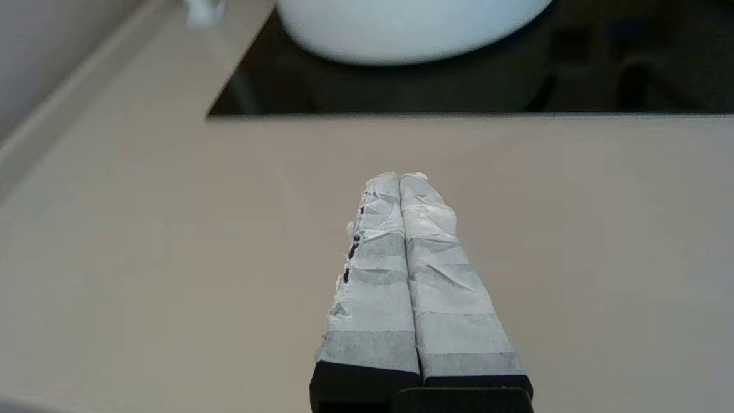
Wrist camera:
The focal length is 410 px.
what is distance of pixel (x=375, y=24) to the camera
37.2 cm, roughly.
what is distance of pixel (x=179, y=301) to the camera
28.6 cm, roughly.
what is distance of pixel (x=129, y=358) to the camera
26.3 cm, roughly.
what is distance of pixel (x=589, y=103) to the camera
32.7 cm, roughly.
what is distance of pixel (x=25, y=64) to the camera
46.2 cm, roughly.
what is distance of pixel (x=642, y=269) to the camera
23.7 cm, roughly.
